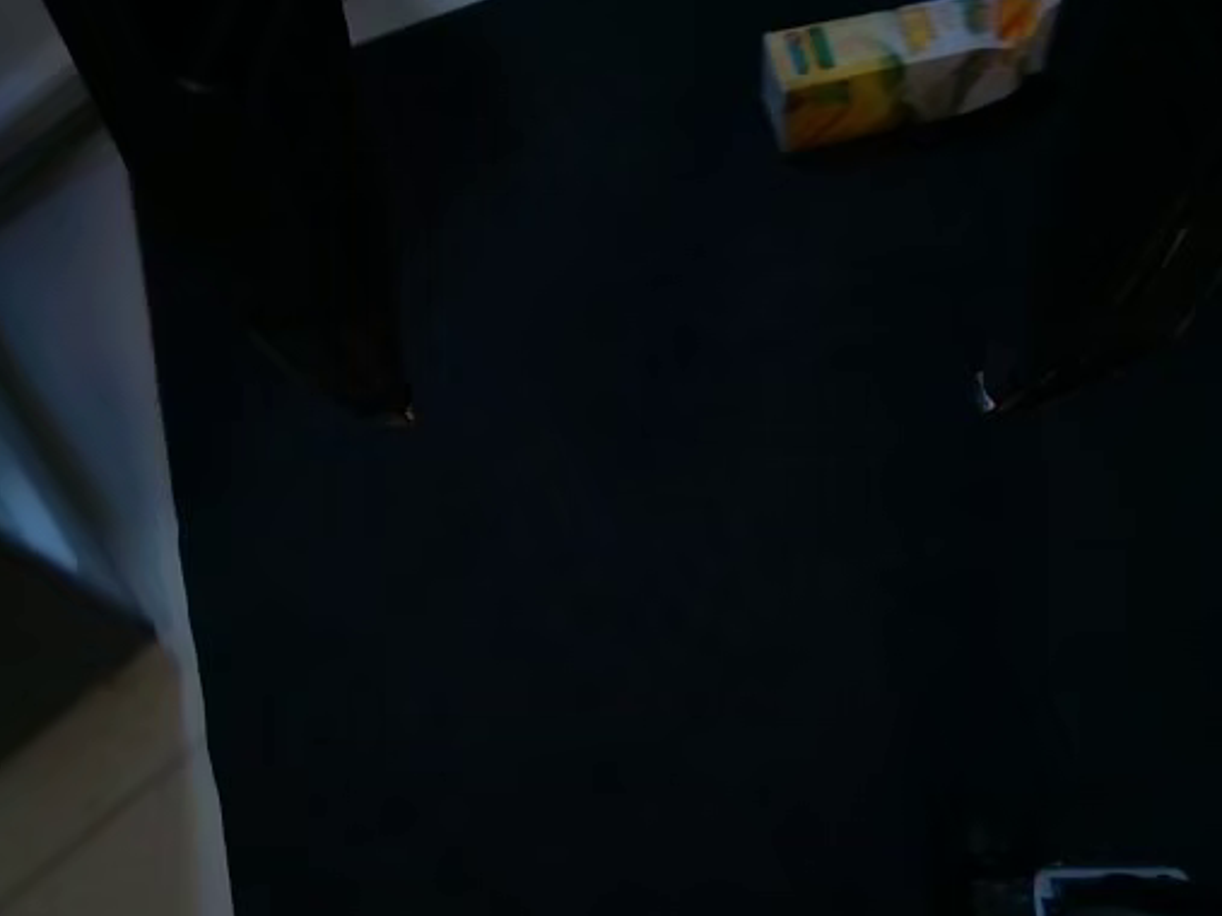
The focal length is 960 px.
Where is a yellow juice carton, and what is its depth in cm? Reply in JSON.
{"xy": [849, 78], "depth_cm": 72.3}
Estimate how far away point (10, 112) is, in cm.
87.4
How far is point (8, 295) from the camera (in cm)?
90.2
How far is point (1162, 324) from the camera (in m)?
0.088
